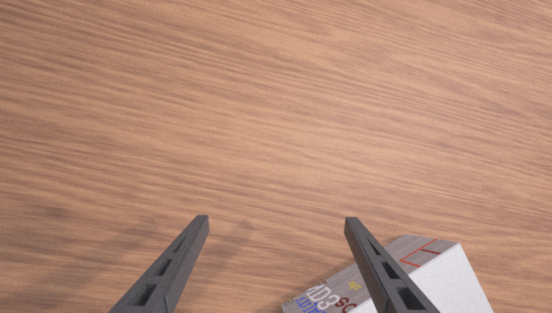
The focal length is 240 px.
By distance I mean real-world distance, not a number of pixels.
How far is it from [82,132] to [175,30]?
0.099m

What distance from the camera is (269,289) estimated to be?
0.163 meters

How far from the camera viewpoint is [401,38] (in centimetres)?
22.9

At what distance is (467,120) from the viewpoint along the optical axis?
0.226m

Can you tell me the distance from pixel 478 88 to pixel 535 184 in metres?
0.104

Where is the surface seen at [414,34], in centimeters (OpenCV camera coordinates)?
(13.4, -11.7, 23.4)

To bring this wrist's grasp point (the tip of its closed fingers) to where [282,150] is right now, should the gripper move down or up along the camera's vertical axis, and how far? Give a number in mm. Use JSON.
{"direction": "up", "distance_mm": 35}

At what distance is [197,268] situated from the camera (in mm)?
157

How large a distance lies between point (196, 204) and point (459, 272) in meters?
0.167

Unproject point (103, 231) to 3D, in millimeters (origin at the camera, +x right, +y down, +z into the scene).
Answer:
(-107, 46, 151)

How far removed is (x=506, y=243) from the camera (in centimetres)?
20.7

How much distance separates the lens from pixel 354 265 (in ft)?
0.569

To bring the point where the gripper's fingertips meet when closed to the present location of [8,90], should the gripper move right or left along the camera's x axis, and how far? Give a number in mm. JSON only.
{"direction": "left", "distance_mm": 172}

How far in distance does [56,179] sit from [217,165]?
3.88 inches

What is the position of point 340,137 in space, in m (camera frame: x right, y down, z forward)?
(0.052, -0.016, 0.196)

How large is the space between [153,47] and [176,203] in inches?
4.57

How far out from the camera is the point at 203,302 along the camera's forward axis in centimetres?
15.4

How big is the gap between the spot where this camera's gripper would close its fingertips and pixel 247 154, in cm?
8.0

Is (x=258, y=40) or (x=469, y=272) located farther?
(x=258, y=40)

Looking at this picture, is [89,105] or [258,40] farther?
[258,40]

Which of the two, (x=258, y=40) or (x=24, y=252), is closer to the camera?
(x=24, y=252)

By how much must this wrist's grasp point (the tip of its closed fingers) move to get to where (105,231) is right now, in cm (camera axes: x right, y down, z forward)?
(-10.7, 1.7, 4.2)

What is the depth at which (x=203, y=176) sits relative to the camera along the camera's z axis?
169mm

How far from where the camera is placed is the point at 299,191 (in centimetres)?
18.0

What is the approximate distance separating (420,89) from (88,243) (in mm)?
282
